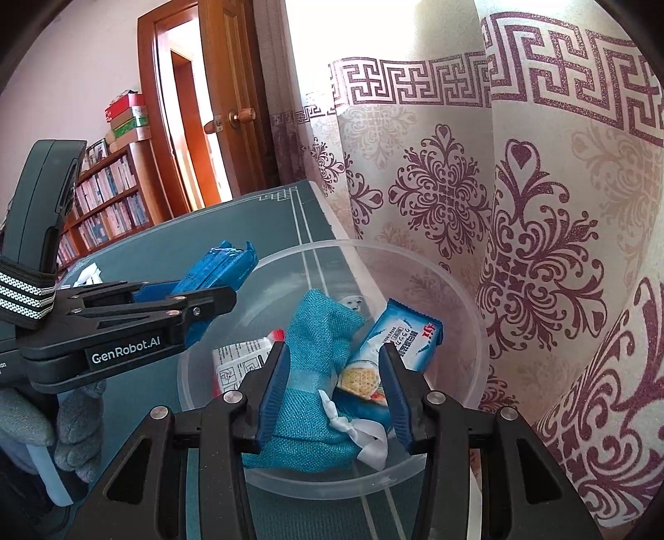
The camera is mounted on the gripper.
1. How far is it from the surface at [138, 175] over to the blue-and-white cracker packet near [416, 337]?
I get 1603 millimetres.
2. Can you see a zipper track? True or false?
false
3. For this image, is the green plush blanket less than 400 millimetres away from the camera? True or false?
I don't see any green plush blanket in this image.
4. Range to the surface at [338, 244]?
The depth is 263 millimetres.
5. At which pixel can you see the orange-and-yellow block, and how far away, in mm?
There isn't an orange-and-yellow block in this view.
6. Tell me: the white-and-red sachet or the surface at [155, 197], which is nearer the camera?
The closer one is the white-and-red sachet.
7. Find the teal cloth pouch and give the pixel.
[316, 345]
